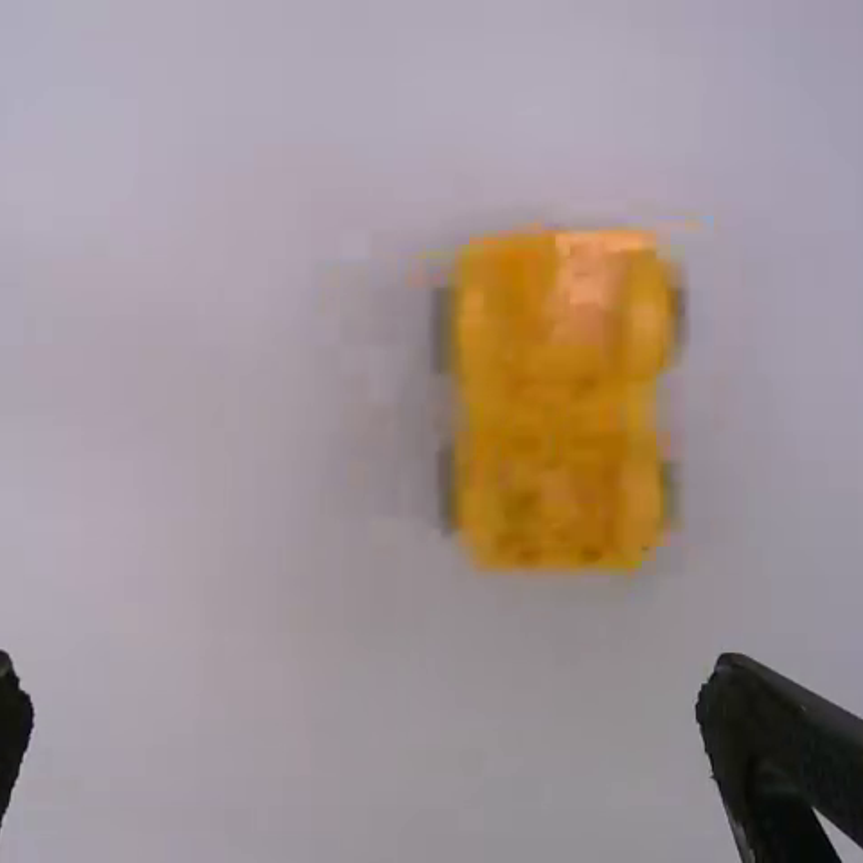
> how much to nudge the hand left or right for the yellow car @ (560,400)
Right: 2 in
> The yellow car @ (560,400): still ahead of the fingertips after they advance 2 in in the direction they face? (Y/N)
Y
